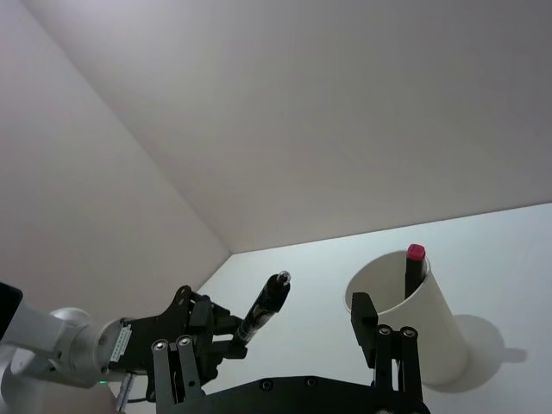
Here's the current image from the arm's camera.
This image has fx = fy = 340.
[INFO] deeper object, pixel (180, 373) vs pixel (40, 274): pixel (40, 274)
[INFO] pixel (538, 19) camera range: 32.1 centimeters
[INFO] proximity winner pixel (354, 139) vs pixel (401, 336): pixel (401, 336)
